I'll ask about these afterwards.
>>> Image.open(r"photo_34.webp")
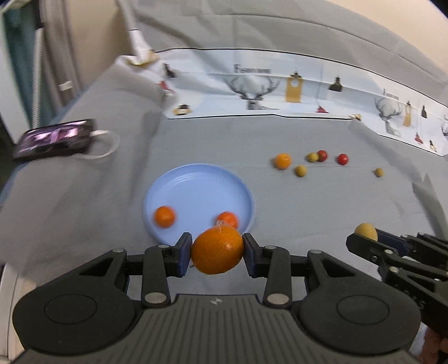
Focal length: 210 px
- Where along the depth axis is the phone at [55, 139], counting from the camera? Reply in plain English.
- 25.1 centimetres from the camera.
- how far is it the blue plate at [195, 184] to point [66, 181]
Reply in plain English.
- Estimated: 24.7 centimetres.
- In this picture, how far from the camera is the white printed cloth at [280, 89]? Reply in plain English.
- Close to 64.8 centimetres.
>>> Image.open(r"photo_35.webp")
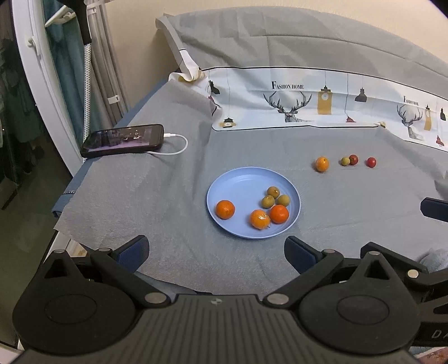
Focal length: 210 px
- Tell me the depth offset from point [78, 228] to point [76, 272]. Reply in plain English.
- Looks like -16.7 centimetres.
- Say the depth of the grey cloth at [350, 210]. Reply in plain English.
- 41.1 centimetres or so.
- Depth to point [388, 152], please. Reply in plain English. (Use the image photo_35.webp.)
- The depth is 53.1 centimetres.
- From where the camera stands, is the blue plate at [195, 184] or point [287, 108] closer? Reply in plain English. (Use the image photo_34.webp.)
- The blue plate at [195, 184], it seems.
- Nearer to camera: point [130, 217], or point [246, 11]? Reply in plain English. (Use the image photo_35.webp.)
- Point [130, 217] is closer to the camera.
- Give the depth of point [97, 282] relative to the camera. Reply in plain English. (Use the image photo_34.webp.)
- Depth: 6.2 centimetres.
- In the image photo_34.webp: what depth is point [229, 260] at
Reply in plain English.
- Estimated at 12.2 centimetres.
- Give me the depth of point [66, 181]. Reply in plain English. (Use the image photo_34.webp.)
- I'd say 23.2 centimetres.
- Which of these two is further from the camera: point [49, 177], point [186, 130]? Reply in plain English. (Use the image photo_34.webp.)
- Point [186, 130] is farther.
